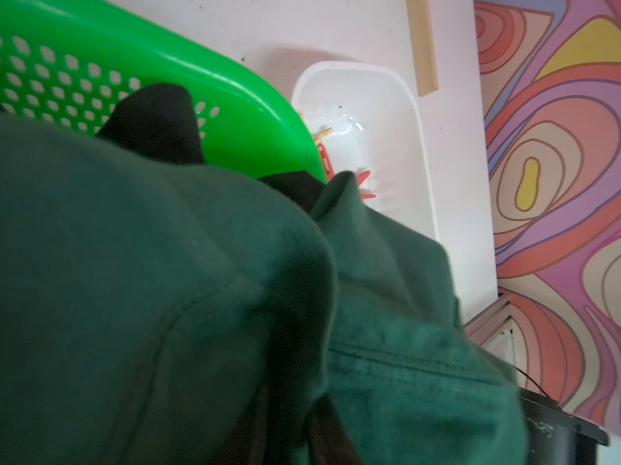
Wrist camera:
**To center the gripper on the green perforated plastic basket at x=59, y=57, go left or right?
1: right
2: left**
2

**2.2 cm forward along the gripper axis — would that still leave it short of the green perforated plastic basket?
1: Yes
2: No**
1

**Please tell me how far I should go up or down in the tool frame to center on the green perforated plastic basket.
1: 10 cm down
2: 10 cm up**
2

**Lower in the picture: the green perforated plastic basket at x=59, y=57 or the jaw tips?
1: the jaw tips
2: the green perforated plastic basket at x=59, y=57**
1

